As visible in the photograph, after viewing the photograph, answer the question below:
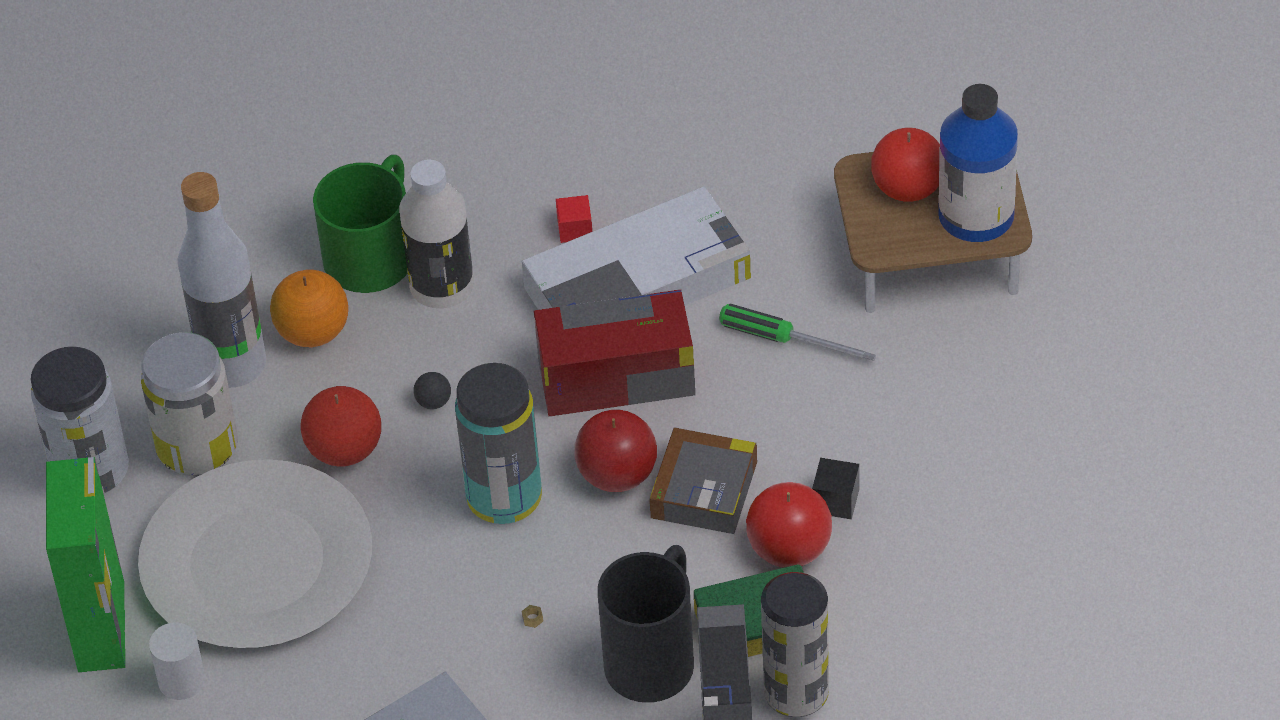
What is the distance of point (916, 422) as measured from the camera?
3483 millimetres

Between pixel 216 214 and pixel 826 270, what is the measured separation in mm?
558

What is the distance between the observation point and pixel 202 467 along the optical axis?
3.47m

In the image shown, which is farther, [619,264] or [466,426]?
[619,264]

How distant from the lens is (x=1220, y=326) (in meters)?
3.54

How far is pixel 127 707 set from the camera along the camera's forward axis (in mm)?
3329

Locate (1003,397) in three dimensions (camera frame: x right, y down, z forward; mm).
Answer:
(313, 32, 3496)

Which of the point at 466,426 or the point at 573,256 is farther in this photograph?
the point at 573,256

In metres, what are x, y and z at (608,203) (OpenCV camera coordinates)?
(-0.028, -0.141, 3.658)

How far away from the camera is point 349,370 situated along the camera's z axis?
3547mm

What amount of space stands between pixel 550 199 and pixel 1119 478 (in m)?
0.59

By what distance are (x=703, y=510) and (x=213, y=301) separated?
0.45m

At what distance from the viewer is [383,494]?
11.345ft

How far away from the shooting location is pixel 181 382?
339.5 cm

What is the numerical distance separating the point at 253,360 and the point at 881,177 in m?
0.57

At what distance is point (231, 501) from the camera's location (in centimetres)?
345.0

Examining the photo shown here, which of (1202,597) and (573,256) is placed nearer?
(1202,597)
